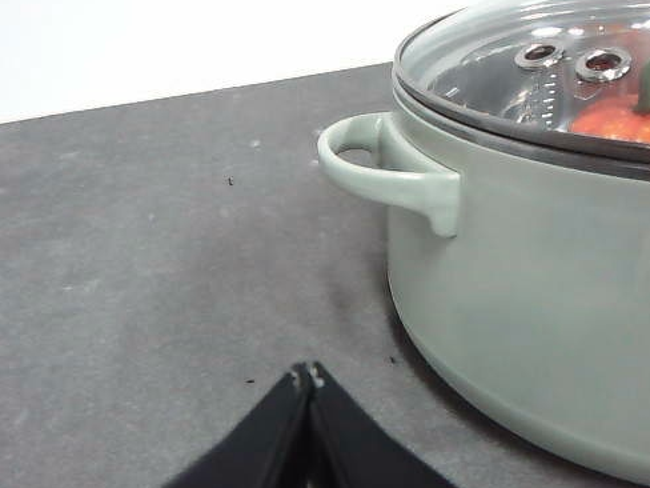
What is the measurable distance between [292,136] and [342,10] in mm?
232

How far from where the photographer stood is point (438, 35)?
29.7 centimetres

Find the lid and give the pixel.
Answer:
(577, 60)

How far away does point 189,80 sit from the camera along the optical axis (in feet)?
2.401

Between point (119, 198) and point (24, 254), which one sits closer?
point (24, 254)

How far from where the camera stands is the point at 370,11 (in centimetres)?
73.2

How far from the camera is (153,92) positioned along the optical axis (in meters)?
0.731

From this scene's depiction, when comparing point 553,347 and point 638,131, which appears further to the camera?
point 638,131

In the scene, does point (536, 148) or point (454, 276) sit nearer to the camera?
point (536, 148)

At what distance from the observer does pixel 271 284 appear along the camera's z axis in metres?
0.372

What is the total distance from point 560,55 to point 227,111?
1.393ft

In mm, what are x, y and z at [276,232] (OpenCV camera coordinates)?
(-34, -8, 426)

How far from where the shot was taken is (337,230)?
419 millimetres

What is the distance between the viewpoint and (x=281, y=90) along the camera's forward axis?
0.708 meters

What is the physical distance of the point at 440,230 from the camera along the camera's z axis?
213mm

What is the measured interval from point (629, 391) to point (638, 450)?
25 millimetres

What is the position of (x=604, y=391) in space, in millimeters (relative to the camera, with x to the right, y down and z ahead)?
(89, 47, 195)

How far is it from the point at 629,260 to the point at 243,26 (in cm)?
62.6

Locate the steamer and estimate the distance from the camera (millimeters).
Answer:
(550, 302), 193 millimeters
